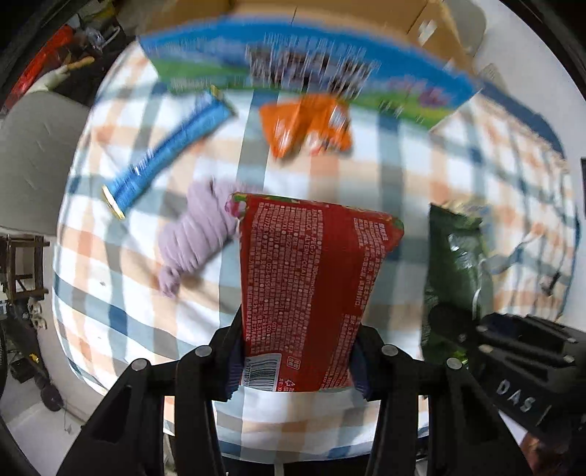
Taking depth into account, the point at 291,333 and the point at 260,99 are 0.286 m apart.
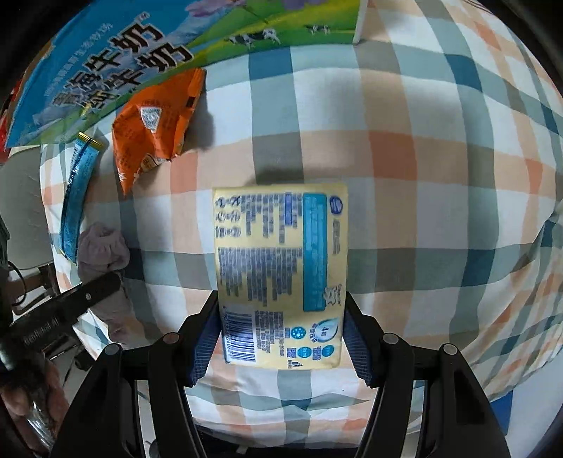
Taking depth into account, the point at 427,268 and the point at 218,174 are 0.150 m apart.
